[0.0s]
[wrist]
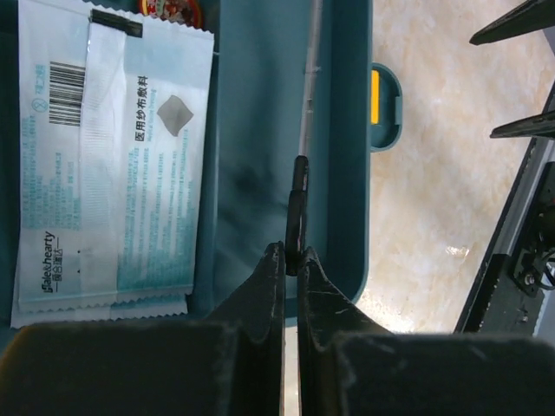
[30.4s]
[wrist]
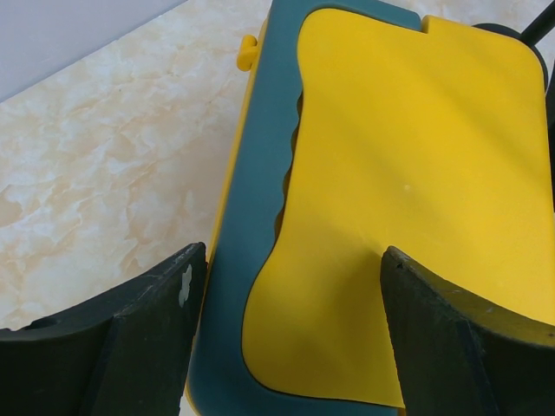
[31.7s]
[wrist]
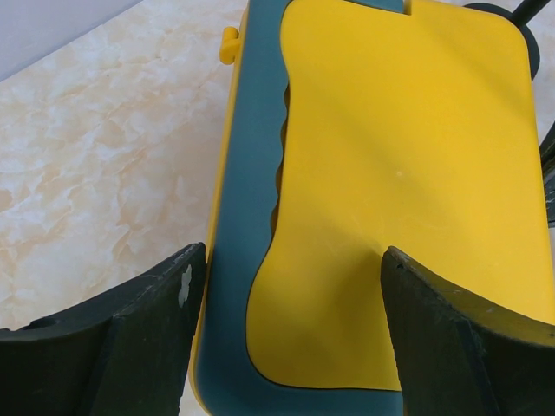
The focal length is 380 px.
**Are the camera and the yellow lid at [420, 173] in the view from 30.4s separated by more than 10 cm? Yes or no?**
Yes.

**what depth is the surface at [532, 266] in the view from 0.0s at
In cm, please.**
49.6 cm.

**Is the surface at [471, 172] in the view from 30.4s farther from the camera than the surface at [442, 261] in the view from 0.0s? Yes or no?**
No.

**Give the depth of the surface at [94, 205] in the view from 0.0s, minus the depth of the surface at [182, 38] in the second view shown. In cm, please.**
-22.1 cm.

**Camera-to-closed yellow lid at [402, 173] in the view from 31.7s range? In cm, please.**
16.1 cm.

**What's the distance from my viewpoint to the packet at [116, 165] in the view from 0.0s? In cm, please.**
13.2 cm.

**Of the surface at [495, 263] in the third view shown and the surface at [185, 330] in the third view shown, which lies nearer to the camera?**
The surface at [185, 330] in the third view shown.

